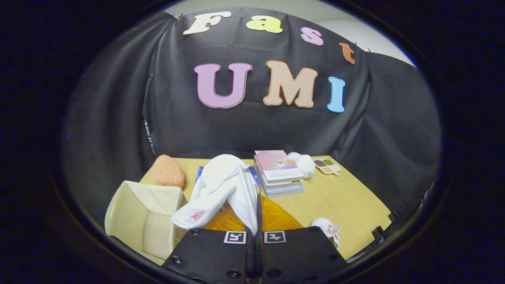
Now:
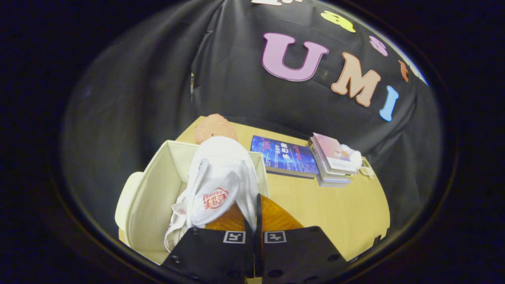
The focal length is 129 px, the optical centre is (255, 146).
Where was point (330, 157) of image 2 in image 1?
[270, 170]
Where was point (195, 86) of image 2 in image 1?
[151, 131]
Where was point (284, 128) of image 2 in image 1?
[234, 153]
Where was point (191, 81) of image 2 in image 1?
[146, 126]
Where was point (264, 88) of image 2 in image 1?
[204, 120]
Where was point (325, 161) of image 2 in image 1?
[263, 175]
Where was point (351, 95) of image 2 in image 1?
[288, 102]
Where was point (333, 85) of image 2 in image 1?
[264, 99]
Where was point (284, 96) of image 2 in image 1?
[224, 124]
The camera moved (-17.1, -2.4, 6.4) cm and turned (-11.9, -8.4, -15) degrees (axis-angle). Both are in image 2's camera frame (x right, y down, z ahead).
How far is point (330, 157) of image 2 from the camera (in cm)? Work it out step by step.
In image 1: (270, 170)
Lens distortion: too large to triangulate
Depth by eye ≈ 42.8 cm
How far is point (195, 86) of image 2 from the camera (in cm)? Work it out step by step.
In image 1: (151, 131)
Lens distortion: too large to triangulate
Depth by eye ≈ 63.5 cm
